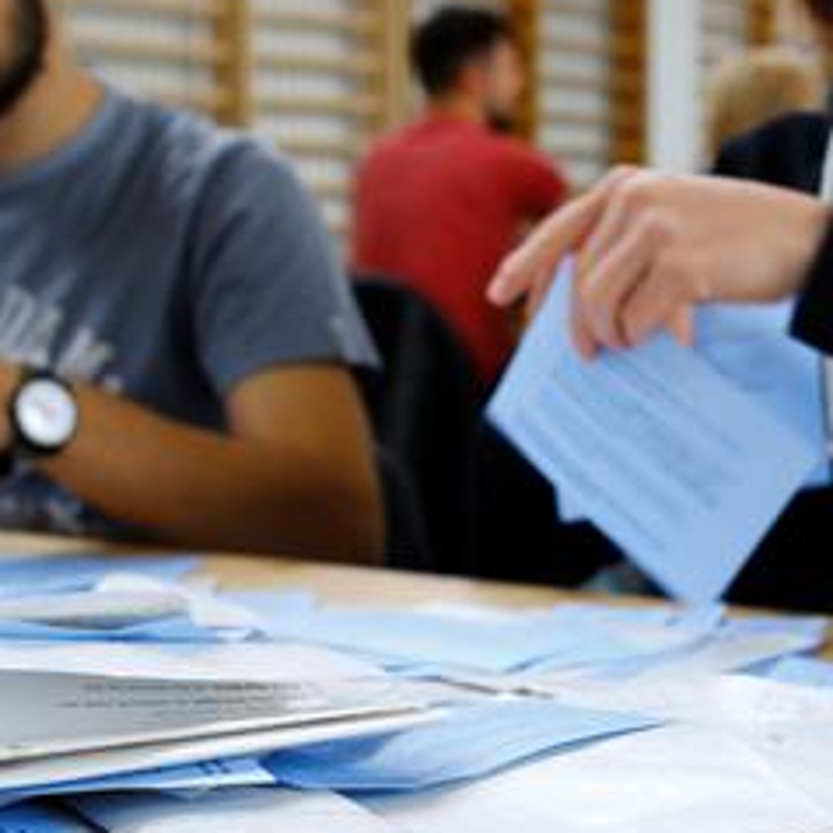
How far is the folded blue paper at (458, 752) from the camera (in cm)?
82.2
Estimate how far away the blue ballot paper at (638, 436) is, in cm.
121.6
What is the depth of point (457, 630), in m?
1.180
